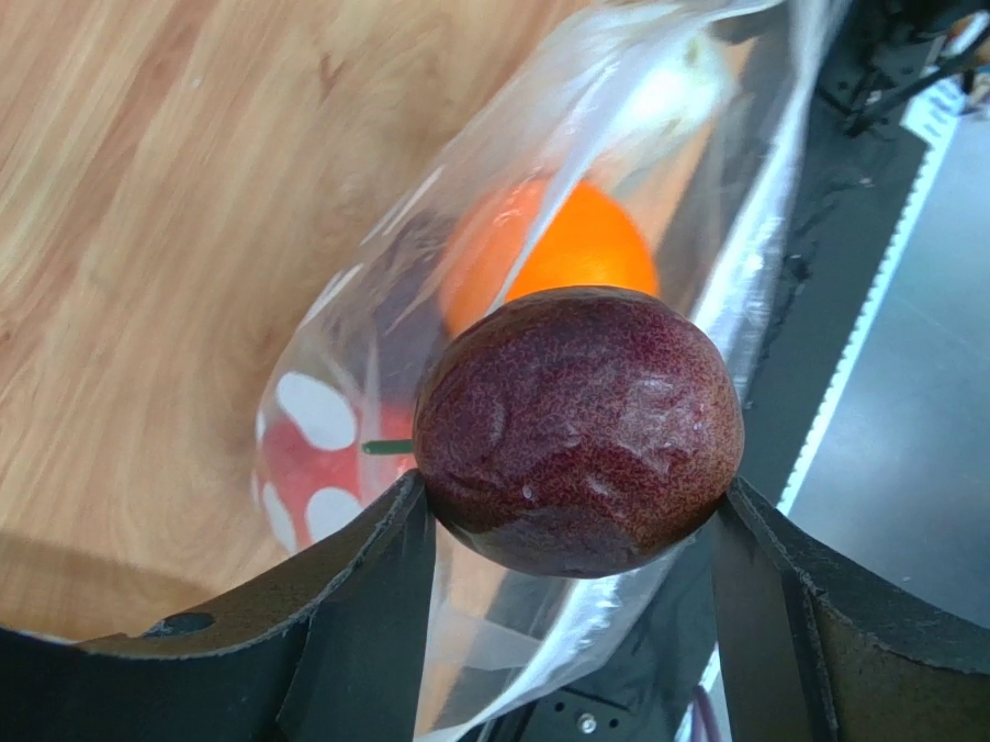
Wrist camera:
What does the dark purple round fruit measure across? Roughly is fine.
6 centimetres
Depth to the dark purple round fruit, please. Roughly is fine.
12 centimetres
